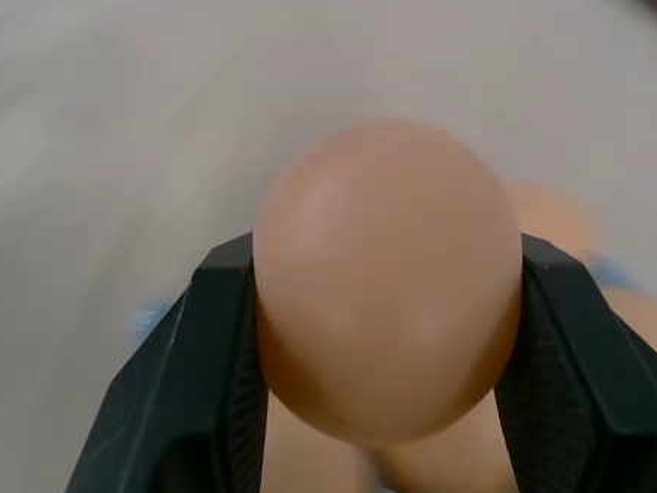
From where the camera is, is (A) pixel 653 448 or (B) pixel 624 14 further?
(B) pixel 624 14

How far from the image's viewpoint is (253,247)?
8.5 cm

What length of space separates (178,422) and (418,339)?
0.028 meters

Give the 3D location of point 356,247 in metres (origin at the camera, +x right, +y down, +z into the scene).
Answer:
(0.003, 0.000, 0.071)

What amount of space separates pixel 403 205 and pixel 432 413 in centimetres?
2.6

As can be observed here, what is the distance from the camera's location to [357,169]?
0.250 ft

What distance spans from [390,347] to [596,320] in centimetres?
2.4

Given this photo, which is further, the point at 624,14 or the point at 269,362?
the point at 624,14

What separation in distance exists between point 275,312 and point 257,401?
0.012m

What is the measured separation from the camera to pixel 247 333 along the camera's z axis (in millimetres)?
71

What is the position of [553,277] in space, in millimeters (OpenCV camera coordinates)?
(28, 4, 74)

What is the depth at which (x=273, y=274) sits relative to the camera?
7.5 cm

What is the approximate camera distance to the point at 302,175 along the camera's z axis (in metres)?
0.079

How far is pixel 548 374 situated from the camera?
0.068m

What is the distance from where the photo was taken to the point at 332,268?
0.233 feet

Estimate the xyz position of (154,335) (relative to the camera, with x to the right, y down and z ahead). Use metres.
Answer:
(-0.020, 0.010, 0.069)

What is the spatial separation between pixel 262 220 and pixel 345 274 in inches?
0.66

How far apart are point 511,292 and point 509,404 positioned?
0.019 m

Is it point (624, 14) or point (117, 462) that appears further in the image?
point (624, 14)

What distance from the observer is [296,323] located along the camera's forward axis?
0.073m

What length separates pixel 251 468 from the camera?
0.071 meters
